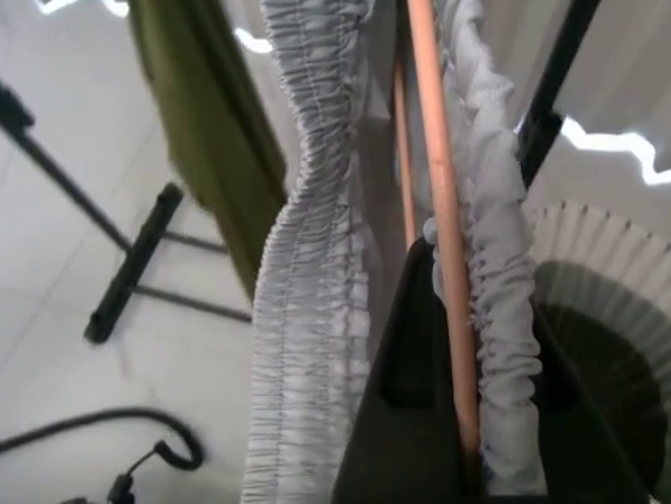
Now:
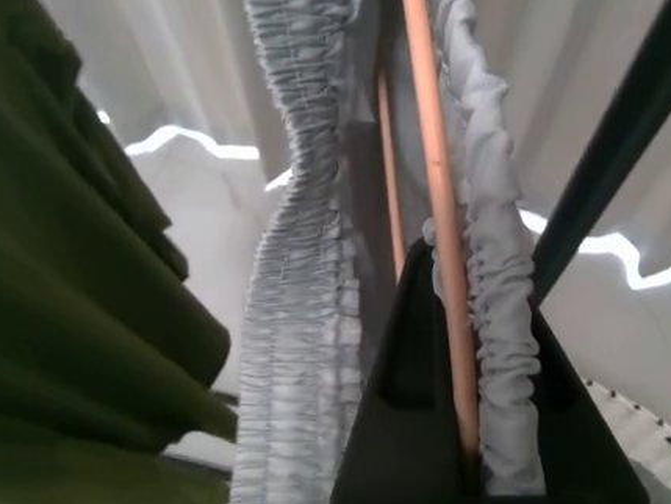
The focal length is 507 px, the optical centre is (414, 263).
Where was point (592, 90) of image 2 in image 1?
out of view
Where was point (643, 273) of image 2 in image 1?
[658, 169]
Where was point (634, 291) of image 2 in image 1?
[649, 186]
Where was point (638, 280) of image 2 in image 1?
[653, 176]
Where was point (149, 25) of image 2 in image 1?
out of view
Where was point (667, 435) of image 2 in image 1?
out of view
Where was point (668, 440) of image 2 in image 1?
out of view
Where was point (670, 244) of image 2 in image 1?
out of view
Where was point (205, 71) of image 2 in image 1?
out of view
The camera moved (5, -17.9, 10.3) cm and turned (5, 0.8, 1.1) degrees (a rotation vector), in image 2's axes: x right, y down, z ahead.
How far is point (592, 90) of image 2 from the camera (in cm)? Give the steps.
In image 1: out of view, so can't triangulate
Depth by eye ~ 94.1 cm
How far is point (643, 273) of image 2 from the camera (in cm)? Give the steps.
In image 1: (658, 169)
Lens distortion: small
With the camera's turn undone = (658, 169) rotated by (-5, -0.8, -1.1) degrees = (645, 210)
Disparity in y = 210 - 273 = -63 px
Pixels from centre = 210 - 263 = -53 px
Depth = (focal length * move down - pixels from centre * move ahead) / disparity = (507 * (-17.9) - (-53) * 10.3) / (-63) = (-9075.3 - (-545.9)) / (-63) = -8529.4 / (-63) = 135.4 cm
